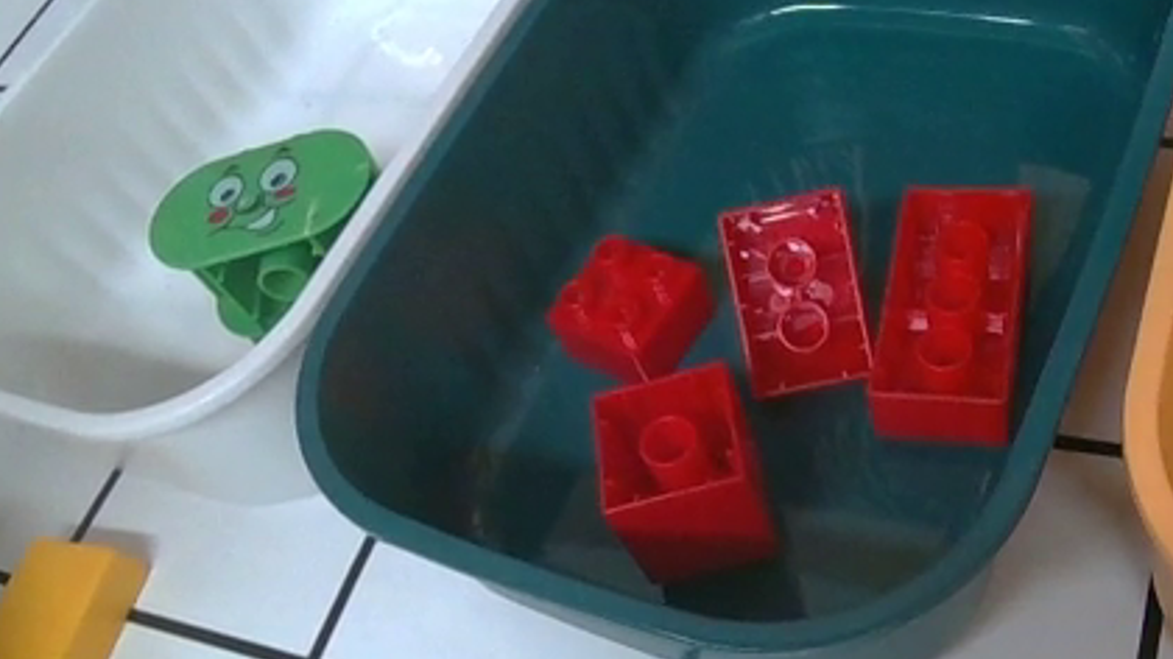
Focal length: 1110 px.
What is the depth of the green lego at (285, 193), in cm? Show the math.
True size ~ 5.5 cm
Edges: (198, 281), (348, 131)
Apparent size = sqrt((348 - 198)**2 + (281 - 131)**2) = 212 px
Depth = focal length * true size / apparent size = 1110 * 5.5 / 212 = 28.8 cm
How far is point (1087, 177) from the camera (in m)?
0.30
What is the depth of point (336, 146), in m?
0.29
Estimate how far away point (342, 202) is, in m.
0.28
